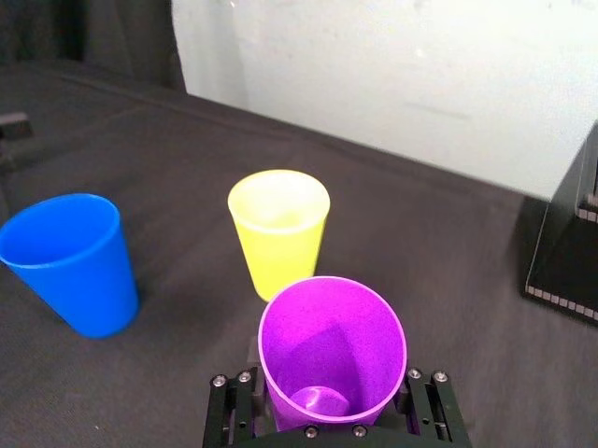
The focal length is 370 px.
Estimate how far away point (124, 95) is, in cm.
56.5
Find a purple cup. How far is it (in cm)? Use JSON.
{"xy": [333, 345], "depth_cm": 18.1}
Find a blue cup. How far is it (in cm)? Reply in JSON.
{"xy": [66, 262], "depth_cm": 19.2}
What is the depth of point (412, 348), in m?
0.248
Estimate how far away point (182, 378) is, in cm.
23.0
